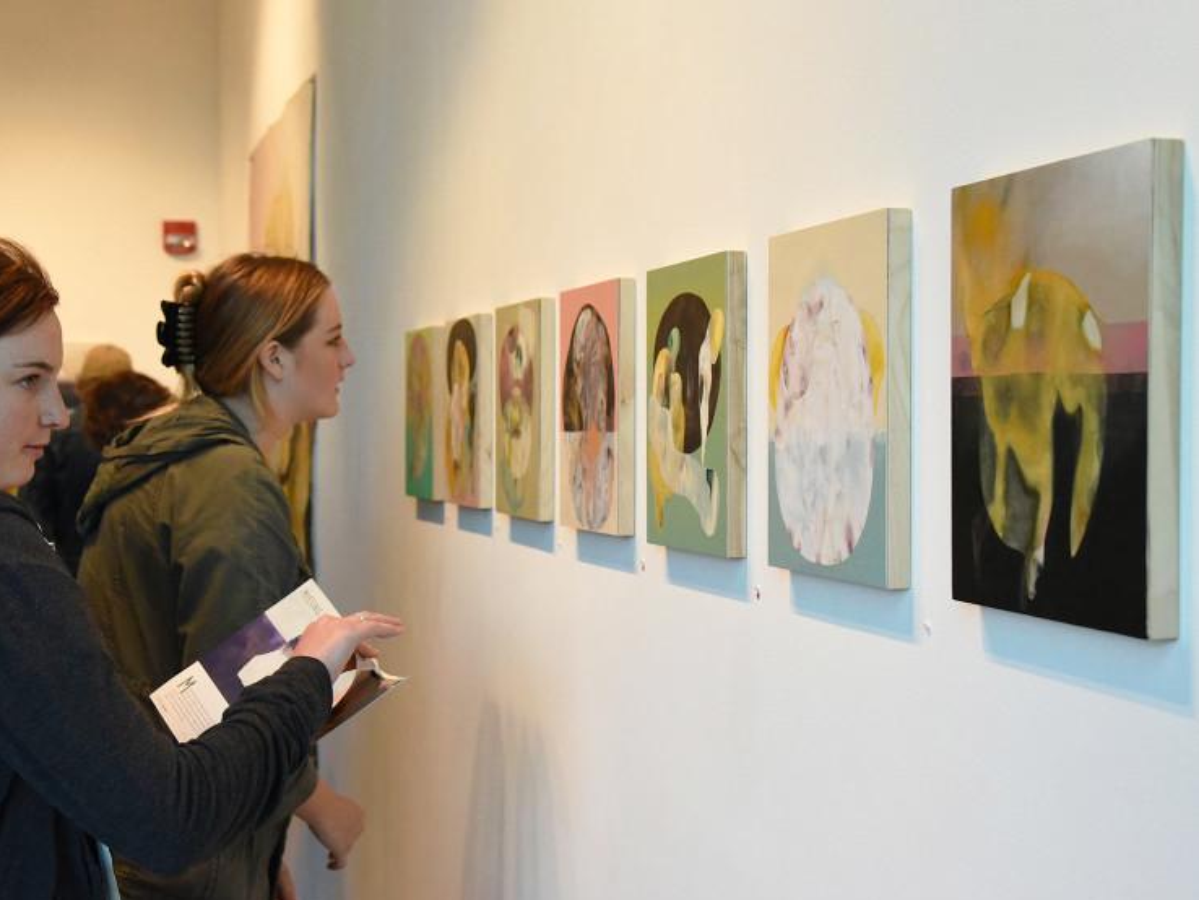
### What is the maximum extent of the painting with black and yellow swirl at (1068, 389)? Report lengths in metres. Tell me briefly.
Estimated 0.37 metres.

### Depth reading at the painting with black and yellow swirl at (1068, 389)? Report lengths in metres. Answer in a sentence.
The painting with black and yellow swirl at (1068, 389) sits about 1.87 metres away.

